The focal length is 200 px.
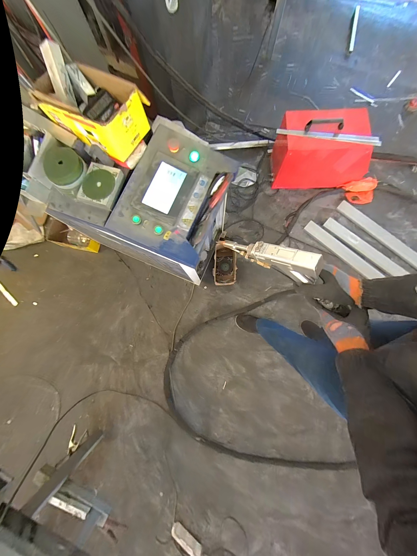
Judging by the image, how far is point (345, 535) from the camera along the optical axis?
1.027m

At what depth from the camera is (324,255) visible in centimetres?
127.2

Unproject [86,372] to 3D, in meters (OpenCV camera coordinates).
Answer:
(-0.738, 0.569, 1.189)

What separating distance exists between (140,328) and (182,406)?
1.699 feet

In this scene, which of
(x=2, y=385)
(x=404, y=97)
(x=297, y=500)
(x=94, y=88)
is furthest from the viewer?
(x=404, y=97)

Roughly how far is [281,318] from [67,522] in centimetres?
130.6

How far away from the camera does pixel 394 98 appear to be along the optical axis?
4.536 ft

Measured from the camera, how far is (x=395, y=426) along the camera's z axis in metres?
0.304

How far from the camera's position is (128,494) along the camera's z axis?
108.9 cm

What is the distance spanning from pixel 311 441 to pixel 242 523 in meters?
0.545

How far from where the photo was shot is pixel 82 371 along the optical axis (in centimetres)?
118.8

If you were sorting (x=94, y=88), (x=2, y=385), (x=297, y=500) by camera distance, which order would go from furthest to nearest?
(x=2, y=385) > (x=297, y=500) > (x=94, y=88)

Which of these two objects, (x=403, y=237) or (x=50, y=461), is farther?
(x=403, y=237)

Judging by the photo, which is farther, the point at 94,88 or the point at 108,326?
the point at 108,326

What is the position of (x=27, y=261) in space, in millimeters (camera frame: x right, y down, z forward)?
(-1186, -110, 1295)

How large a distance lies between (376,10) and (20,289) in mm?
3247

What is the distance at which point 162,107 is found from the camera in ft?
4.385

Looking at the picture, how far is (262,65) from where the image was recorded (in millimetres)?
1455

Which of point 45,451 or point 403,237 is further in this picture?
point 403,237

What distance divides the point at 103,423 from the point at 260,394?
92.3cm

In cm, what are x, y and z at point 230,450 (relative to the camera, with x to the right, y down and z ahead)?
(11.9, 95.1, 108.8)

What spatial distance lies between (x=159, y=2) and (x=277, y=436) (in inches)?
87.34

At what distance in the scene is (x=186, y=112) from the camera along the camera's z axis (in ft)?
4.473
